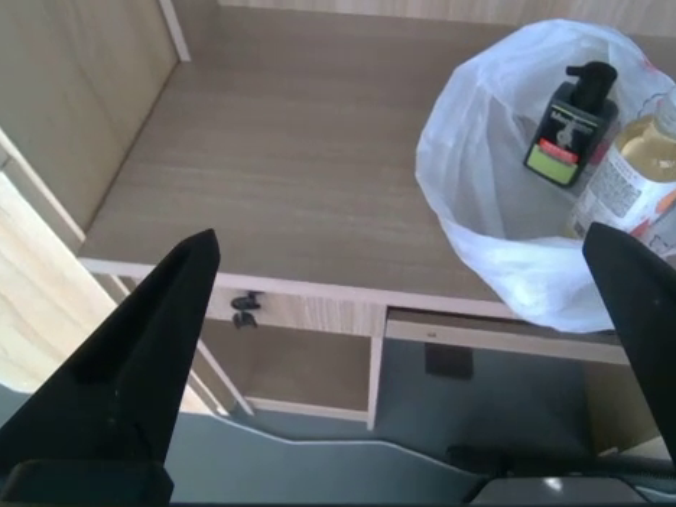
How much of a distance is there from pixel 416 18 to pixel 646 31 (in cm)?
32.4

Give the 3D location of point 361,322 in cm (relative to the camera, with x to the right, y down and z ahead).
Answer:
(2.7, 8.0, 54.6)

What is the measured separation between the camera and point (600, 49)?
1.561 ft

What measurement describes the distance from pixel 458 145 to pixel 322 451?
0.745 m

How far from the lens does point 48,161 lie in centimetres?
43.5

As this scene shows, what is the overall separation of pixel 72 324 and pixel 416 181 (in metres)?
0.500

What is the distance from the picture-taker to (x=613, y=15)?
2.141ft

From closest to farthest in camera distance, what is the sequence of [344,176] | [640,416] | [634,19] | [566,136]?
[566,136]
[344,176]
[634,19]
[640,416]

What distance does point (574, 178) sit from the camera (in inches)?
19.66

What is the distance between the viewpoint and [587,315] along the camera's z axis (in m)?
0.403

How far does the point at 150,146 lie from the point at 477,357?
2.847 ft

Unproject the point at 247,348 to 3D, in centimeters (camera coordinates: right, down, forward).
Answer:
(-18.2, 19.4, 96.8)

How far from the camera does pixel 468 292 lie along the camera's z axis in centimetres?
44.3

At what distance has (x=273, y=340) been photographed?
1022 mm

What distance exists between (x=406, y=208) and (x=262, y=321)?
0.216m

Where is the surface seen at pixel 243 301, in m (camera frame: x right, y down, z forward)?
(-0.098, 0.050, 0.498)

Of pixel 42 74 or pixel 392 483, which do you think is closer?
pixel 42 74

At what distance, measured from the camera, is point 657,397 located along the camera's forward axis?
9.8cm

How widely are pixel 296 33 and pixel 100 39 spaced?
28.0 cm

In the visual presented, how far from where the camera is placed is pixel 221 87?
615mm

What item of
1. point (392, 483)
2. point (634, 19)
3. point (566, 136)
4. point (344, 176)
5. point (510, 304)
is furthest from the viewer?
point (392, 483)

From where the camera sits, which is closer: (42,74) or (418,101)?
(42,74)

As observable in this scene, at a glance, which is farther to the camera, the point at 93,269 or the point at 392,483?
the point at 392,483
